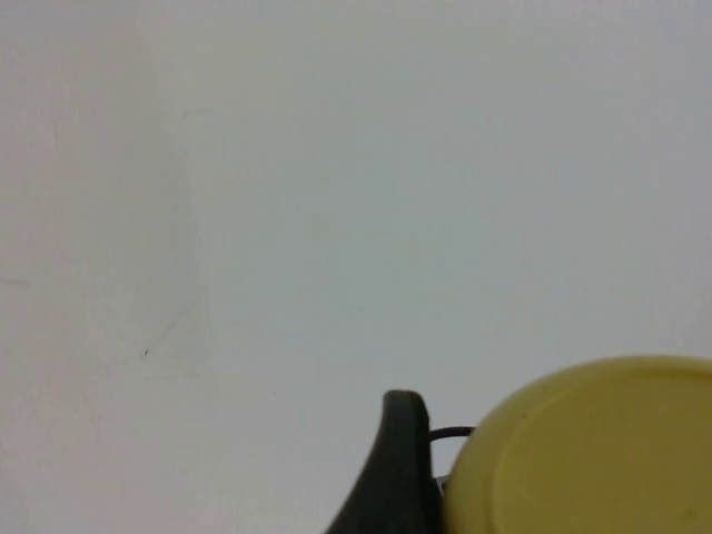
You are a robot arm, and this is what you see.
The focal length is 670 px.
[request] How far into the scene is the spot at pixel (174, 223), counting from the camera, in mm? Answer in a sentence.
[reply] The range from the camera to the spot at pixel (174, 223) is 382 millimetres.
[request] How far back from the lens is the spot at pixel (694, 329), in mm? Answer in a sentence.
[reply] In camera coordinates, the spot at pixel (694, 329) has a depth of 386 millimetres.
[request] So is the spot at pixel (249, 134) further from the camera than 200 millimetres, would you say?
[reply] yes
[request] What's the range from the camera to the spot at pixel (6, 294), in mm? Answer in a sentence.
[reply] In camera coordinates, the spot at pixel (6, 294) has a depth of 390 millimetres.
[request] Measure how far the spot at pixel (563, 190) and the spot at pixel (694, 329) are from each other. Use mm. Answer in a sentence.
[reply] The Euclidean distance from the spot at pixel (563, 190) to the spot at pixel (694, 329) measures 109 millimetres.
[request] Please report the distance between the lens and the spot at pixel (563, 190). Use mm. Answer in a sentence.
[reply] Relative to the camera, the spot at pixel (563, 190) sits at a depth of 377 millimetres.
[request] What is the depth value of the spot at pixel (195, 412), in mm? Answer in a sentence.
[reply] The range from the camera to the spot at pixel (195, 412) is 395 millimetres.
[request] What distance separates the spot at pixel (433, 374) from the spot at pixel (6, 294), in mm? Answer in a sentence.
[reply] The estimated distance from the spot at pixel (6, 294) to the spot at pixel (433, 374) is 249 millimetres.
